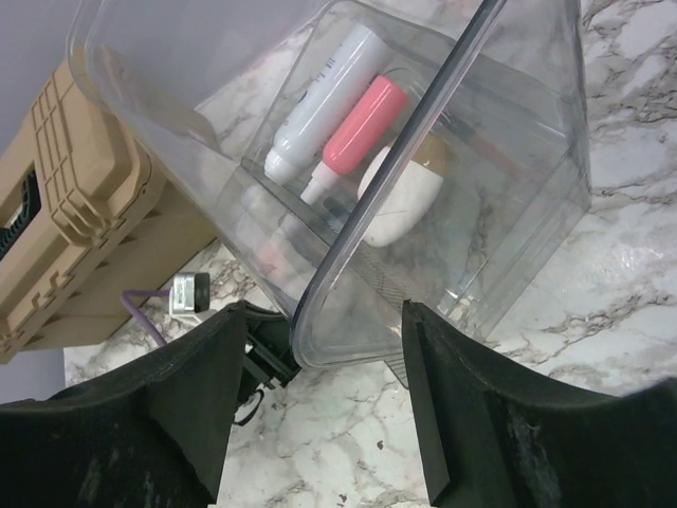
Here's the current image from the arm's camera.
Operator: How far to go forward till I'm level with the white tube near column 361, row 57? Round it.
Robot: 27 centimetres
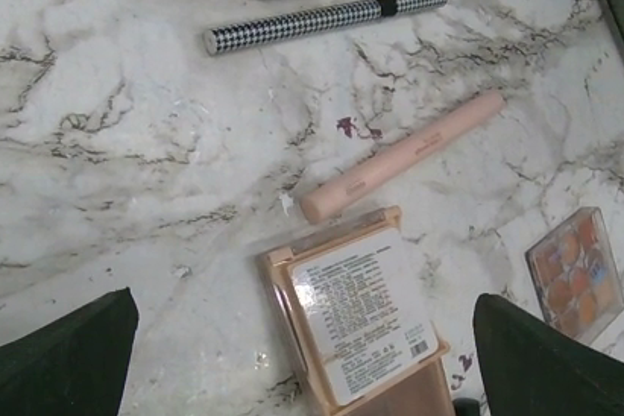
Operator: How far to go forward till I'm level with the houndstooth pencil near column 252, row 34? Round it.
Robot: 12 centimetres
